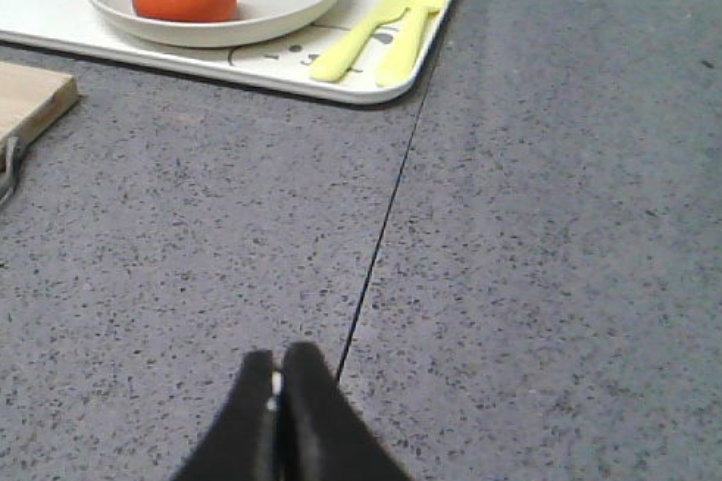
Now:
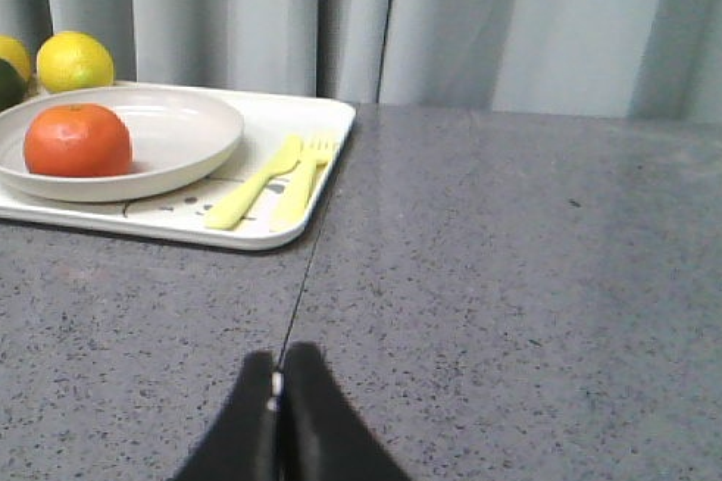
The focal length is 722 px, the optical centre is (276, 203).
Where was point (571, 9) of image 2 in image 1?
out of view
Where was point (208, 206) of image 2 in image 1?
[313, 56]
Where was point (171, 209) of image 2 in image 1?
[276, 57]
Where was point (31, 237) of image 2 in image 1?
[141, 81]
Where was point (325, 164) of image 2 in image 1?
[437, 12]
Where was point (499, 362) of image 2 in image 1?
[610, 232]
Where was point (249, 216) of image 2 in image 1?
[355, 68]
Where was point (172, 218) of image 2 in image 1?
[277, 67]
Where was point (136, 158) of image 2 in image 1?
[240, 1]
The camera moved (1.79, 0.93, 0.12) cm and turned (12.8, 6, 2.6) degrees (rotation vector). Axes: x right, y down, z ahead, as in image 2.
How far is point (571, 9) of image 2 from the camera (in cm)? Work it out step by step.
In image 1: out of view, so can't triangulate
Depth: about 65.6 cm
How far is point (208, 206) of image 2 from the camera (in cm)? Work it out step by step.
In image 1: (313, 56)
Lens distortion: small
Corrected for the turn = (313, 56) rotated by (-12.8, -6, -2.6) degrees = (234, 220)
Disparity in x = 234 - 208 = 26 px
Pixels from centre = 234 - 276 = -42 px
Depth = (focal length * move right - pixels from centre * move ahead) / disparity = (722 * 1.79 - (-42) * 0.12) / 26 = (1292.38 - (-5.04)) / 26 = 1297.42 / 26 = 49.9 cm
